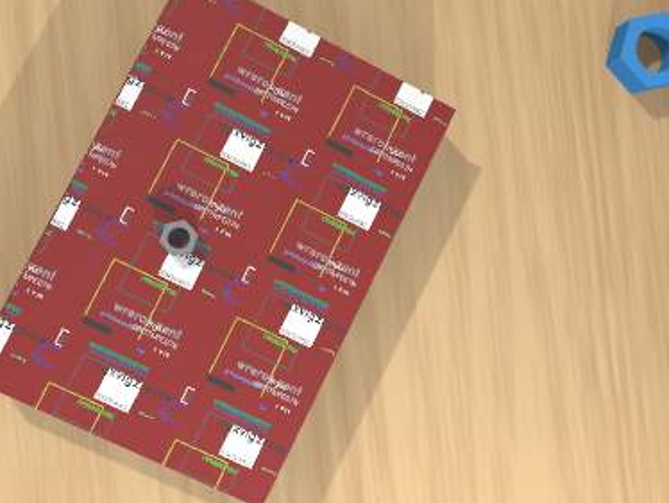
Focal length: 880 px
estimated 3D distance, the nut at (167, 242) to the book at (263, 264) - 3.8 centimetres
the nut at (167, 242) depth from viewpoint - 34.5 centimetres
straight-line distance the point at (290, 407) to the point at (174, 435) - 4.6 centimetres
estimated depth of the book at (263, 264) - 35.5 centimetres
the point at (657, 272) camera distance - 40.4 centimetres
